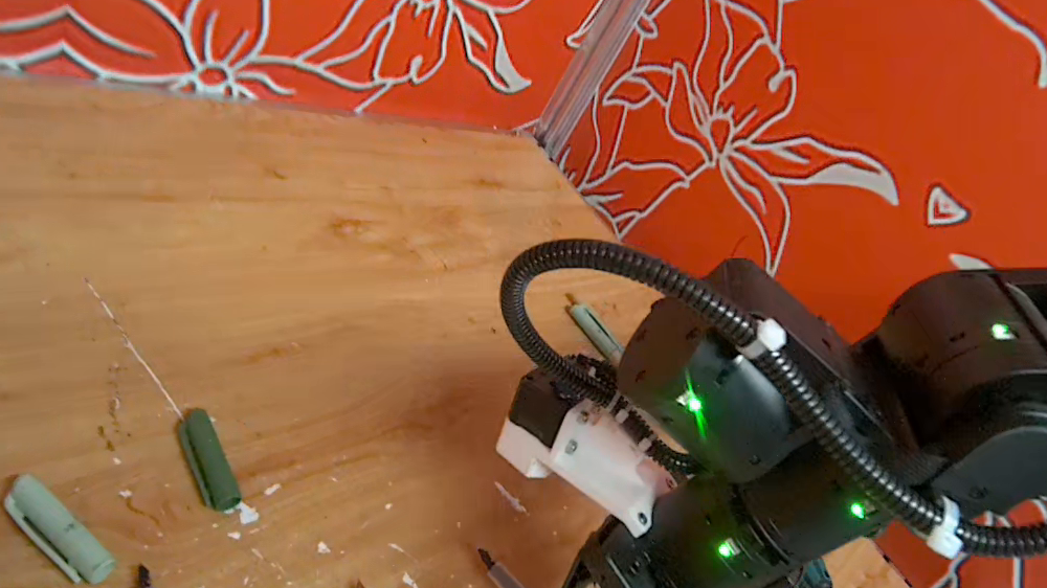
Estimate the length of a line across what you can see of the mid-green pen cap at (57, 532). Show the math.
True span ≈ 5.8 cm
Edges: (13, 487), (103, 580)
Span in the image = √((103 - 13)² + (580 - 487)²) = 129 px
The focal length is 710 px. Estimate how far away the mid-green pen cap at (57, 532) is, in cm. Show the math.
Depth = focal length × true span / span in the image = 710 × 5.8 / 129 = 31.9 cm
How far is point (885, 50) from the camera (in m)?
0.724
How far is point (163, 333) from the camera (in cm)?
43.1
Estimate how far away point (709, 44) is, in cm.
84.3
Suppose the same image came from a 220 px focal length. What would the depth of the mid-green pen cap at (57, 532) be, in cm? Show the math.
Depth = focal length × true span / span in the image = 220 × 5.8 / 129 = 9.9 cm
